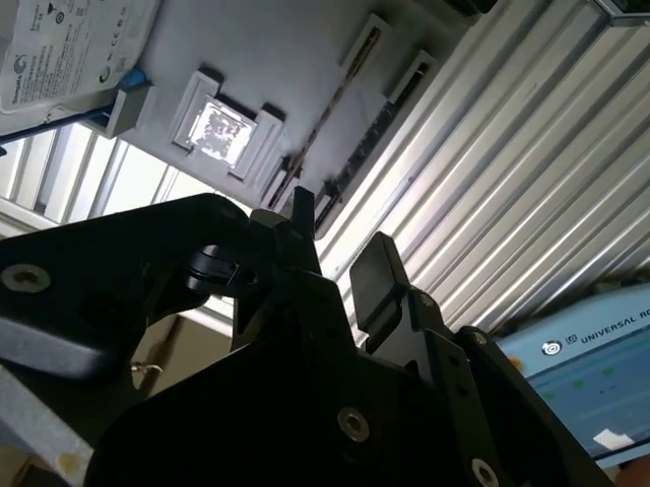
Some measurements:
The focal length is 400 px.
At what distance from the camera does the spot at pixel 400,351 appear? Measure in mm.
105 mm
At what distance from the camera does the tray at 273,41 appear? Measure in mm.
254 mm
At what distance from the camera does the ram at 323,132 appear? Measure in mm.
281 mm
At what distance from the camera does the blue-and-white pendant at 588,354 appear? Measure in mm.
354 mm
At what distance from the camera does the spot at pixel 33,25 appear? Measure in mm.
153 mm
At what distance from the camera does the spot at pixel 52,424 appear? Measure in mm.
58 mm
